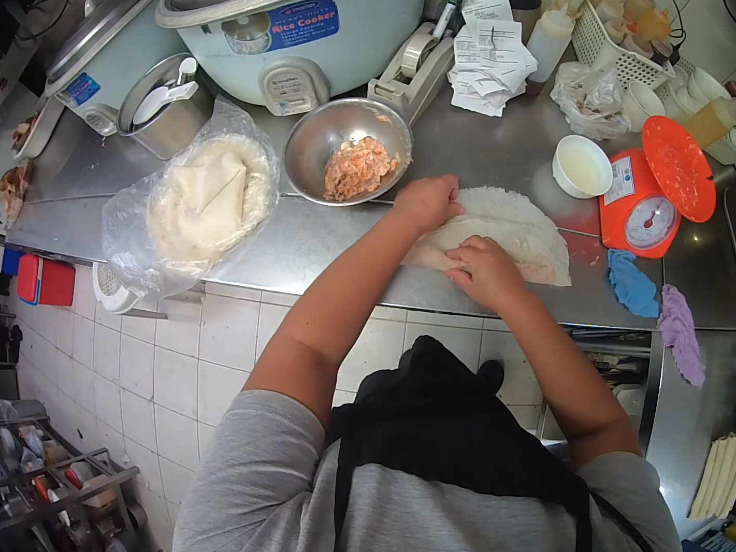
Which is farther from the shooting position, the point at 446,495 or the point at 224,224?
the point at 224,224

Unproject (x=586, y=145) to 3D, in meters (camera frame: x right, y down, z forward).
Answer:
(0.342, -0.215, 0.390)

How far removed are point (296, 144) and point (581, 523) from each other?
514 millimetres

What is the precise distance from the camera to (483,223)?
1.407ft

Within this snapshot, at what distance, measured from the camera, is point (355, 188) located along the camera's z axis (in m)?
0.443

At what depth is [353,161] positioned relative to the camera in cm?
43.4

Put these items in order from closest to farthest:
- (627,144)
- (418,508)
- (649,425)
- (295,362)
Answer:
(418,508) → (295,362) → (649,425) → (627,144)

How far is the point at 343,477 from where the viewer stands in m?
0.185

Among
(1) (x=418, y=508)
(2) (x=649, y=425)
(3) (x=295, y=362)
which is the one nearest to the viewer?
(1) (x=418, y=508)

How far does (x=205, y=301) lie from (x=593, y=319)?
1.444 metres

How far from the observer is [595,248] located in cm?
41.1

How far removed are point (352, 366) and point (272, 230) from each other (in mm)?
886

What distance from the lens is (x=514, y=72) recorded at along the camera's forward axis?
388mm

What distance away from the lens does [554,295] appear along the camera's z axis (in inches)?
16.35

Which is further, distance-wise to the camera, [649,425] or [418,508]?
[649,425]

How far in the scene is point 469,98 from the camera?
0.451 m

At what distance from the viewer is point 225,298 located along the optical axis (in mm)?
1333

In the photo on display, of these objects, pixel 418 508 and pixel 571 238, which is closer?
pixel 418 508

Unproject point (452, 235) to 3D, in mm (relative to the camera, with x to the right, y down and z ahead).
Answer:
(117, -57, 431)

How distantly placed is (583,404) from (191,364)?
1.509 m

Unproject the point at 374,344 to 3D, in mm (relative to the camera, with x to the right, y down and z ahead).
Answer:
(22, 263, 1214)

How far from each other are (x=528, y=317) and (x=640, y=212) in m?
0.276

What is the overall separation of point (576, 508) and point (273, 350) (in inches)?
11.18
